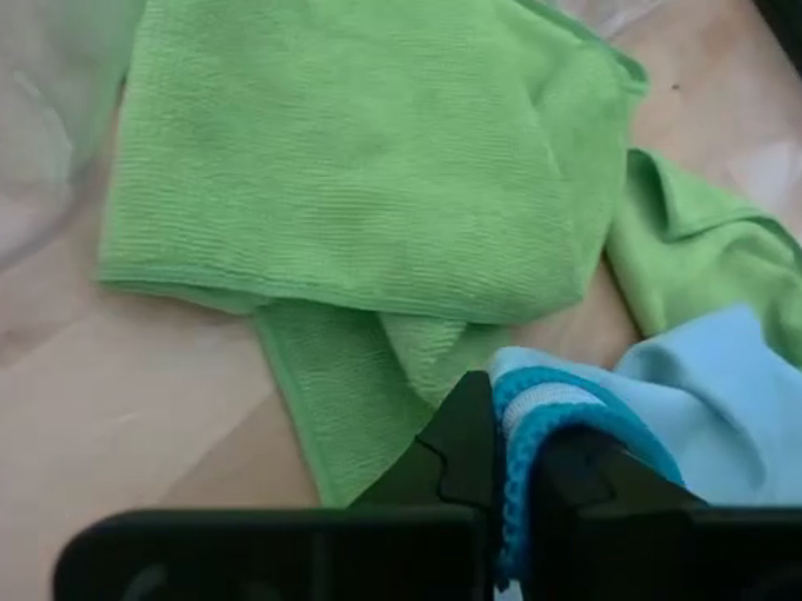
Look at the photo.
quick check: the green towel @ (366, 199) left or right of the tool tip Left
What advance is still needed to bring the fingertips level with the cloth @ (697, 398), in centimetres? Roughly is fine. 7 centimetres
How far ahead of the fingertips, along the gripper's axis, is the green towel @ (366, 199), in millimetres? 53 millimetres
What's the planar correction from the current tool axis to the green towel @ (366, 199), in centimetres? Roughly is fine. Left: 3 centimetres, up: 3 centimetres
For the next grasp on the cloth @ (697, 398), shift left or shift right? Right
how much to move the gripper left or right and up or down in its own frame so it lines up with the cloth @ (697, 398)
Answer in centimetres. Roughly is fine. Right: 8 centimetres, down: 4 centimetres
